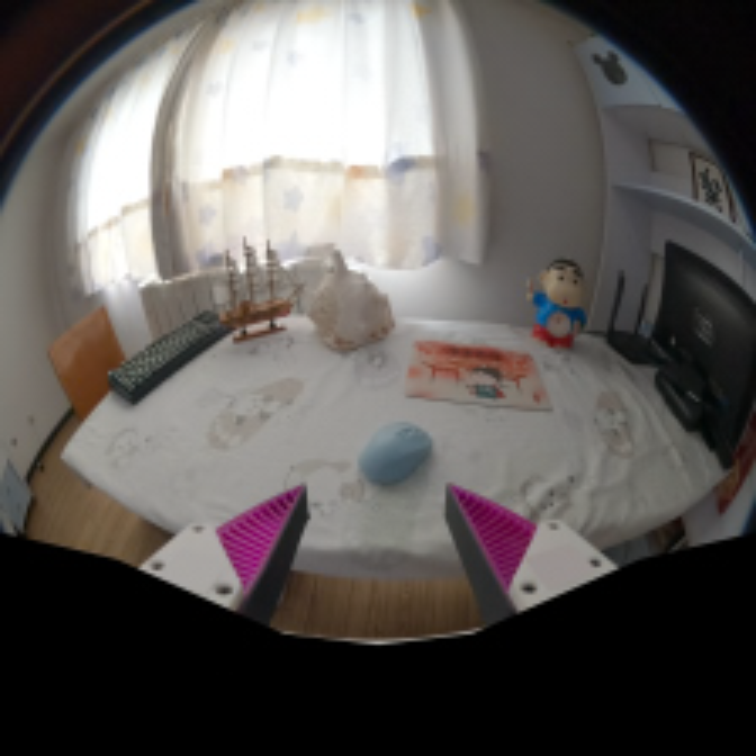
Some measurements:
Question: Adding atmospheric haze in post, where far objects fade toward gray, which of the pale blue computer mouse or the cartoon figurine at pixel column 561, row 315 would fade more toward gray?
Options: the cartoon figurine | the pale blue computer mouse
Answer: the cartoon figurine

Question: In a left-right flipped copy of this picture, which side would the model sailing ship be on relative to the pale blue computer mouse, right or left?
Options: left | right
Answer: right

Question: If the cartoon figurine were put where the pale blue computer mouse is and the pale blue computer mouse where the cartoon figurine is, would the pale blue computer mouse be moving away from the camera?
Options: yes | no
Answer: yes

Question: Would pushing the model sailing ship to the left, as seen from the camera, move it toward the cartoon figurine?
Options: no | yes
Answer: no

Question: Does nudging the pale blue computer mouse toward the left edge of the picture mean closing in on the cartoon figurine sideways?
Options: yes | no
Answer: no

